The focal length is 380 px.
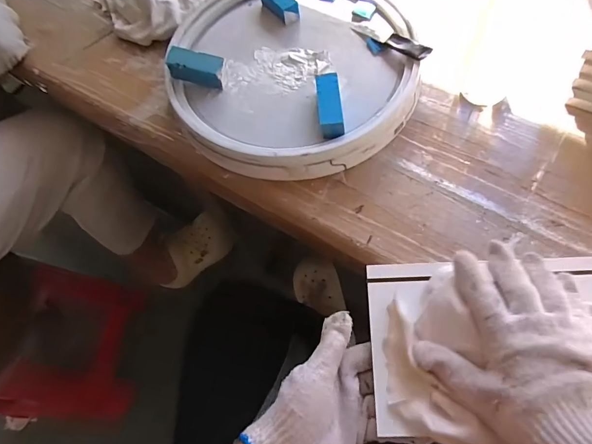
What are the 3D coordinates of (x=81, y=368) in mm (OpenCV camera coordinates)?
(-607, 422, 1114)

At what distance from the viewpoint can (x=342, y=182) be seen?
0.407 meters

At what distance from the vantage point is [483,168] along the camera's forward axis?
0.394 meters

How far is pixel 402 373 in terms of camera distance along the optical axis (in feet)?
0.986

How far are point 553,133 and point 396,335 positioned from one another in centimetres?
29.0

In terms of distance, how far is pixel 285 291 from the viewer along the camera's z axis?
3.206 feet

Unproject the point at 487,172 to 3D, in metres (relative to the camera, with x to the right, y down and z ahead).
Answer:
(0.206, -0.052, 0.390)

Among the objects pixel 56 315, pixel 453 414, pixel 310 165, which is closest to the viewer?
pixel 453 414

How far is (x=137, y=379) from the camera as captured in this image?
1.200 metres

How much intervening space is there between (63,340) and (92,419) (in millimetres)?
286

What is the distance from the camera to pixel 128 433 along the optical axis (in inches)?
46.60

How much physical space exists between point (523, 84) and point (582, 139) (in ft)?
0.296

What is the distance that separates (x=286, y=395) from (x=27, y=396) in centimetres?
108.9

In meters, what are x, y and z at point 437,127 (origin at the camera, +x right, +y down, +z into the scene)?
(0.163, -0.107, 0.425)

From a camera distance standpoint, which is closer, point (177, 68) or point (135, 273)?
point (177, 68)

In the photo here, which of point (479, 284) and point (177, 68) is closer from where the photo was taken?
point (479, 284)

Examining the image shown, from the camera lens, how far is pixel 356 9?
49.1cm

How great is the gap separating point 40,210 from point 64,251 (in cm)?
32.6

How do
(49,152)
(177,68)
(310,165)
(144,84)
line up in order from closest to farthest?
(310,165)
(177,68)
(144,84)
(49,152)

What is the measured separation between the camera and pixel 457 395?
26.6 centimetres

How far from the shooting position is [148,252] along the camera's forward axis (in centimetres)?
112.0

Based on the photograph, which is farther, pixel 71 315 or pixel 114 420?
pixel 114 420

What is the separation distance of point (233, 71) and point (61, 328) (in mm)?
915
